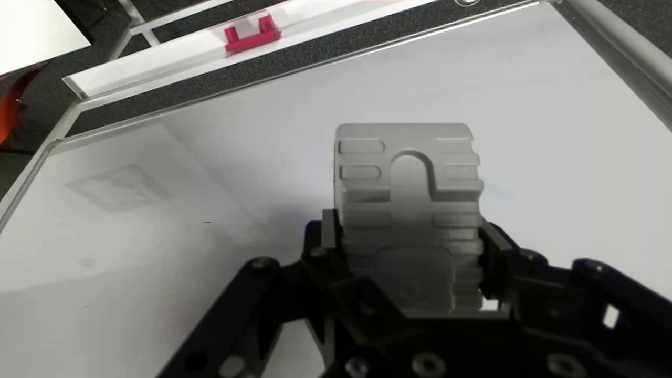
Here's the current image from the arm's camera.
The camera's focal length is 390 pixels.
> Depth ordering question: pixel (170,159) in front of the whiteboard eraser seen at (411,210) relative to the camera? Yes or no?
no
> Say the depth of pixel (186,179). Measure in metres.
Estimated at 0.688 metres.
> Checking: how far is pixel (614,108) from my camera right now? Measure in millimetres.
That's 516 millimetres.
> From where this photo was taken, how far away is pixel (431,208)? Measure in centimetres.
Pixel (431,208) sits about 14.9 centimetres away.
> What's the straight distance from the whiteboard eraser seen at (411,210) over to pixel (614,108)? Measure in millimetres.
Best guess: 518 millimetres.
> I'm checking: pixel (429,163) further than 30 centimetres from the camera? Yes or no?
no
